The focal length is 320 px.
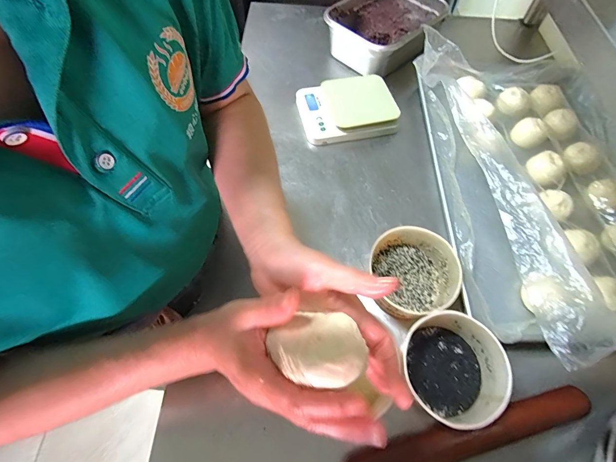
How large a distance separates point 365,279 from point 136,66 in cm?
20.3

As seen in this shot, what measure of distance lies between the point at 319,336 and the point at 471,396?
323mm

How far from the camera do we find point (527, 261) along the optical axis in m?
0.398

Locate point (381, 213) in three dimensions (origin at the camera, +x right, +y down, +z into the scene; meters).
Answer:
(0.132, -0.030, 0.557)

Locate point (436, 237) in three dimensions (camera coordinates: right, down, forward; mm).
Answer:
(196, 10, 466)

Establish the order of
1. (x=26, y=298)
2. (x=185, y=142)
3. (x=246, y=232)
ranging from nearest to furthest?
1. (x=26, y=298)
2. (x=185, y=142)
3. (x=246, y=232)

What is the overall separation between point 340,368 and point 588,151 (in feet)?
2.243

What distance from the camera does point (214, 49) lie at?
0.963 feet

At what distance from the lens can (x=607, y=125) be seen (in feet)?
2.023

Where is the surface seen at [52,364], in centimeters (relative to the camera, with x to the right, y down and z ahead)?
(-21.9, 11.5, 29.0)

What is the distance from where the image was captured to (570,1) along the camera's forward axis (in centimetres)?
38.9

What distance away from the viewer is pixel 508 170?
1.478 feet

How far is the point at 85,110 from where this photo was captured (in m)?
0.200

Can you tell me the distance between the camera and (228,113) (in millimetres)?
347

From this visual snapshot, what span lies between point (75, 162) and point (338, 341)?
199 millimetres

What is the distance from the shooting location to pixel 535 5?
31.58 inches

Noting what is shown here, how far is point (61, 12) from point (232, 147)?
0.188 metres

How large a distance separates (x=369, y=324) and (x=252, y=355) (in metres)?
0.092

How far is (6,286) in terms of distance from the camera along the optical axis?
0.635 ft

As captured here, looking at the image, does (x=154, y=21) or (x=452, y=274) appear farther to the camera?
(x=452, y=274)

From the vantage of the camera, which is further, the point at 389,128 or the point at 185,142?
the point at 389,128

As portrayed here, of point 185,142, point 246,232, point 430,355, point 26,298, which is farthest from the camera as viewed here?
point 430,355

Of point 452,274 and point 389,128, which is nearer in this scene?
point 452,274
